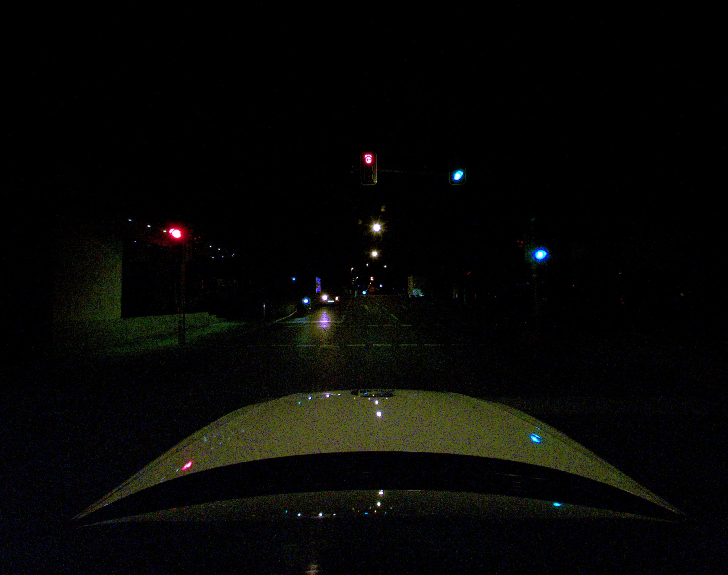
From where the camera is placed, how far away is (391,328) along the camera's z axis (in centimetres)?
1038

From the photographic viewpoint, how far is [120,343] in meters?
7.25

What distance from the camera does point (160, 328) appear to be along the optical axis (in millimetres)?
8586

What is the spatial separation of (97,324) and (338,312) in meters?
11.6

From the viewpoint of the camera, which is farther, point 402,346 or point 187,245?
point 187,245

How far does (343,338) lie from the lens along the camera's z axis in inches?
335

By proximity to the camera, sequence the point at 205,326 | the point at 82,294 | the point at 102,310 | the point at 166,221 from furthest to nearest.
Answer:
the point at 205,326 > the point at 166,221 > the point at 102,310 > the point at 82,294

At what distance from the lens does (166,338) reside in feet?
27.3

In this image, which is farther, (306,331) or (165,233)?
(306,331)

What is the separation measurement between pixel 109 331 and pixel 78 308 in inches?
38.0

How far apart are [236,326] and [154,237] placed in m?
4.08

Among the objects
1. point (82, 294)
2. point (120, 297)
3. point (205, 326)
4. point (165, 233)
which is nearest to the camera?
point (82, 294)

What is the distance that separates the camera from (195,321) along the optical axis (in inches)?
408

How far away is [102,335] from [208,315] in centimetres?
450

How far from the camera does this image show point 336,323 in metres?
12.2

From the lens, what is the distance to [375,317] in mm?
14257

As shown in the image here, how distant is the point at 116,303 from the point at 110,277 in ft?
2.34

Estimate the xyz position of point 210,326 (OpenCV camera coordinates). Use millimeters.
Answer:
(-6263, 1572, 10748)

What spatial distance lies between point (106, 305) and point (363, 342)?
21.9 ft

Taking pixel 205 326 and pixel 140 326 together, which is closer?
pixel 140 326

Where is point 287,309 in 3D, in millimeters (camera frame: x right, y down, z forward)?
(-4637, 1314, 15541)

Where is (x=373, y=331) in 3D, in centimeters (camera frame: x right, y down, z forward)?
(15, 159, 971)

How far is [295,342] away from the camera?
7.84m
